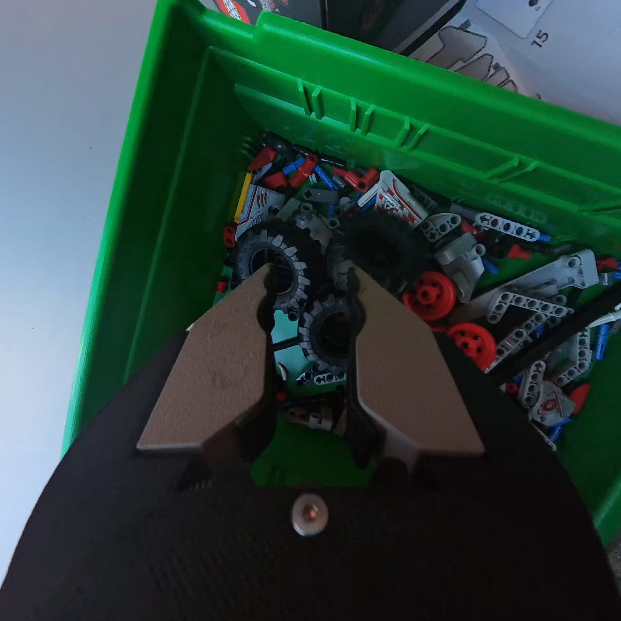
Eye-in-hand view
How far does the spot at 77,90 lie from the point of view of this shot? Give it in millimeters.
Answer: 205mm
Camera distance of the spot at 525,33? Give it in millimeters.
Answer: 172mm
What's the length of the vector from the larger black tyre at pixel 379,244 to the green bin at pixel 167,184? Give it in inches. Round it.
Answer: 5in
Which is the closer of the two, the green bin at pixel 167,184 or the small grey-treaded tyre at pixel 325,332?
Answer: The green bin
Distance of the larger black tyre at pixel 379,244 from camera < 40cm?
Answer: Yes
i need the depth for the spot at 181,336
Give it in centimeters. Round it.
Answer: 9cm
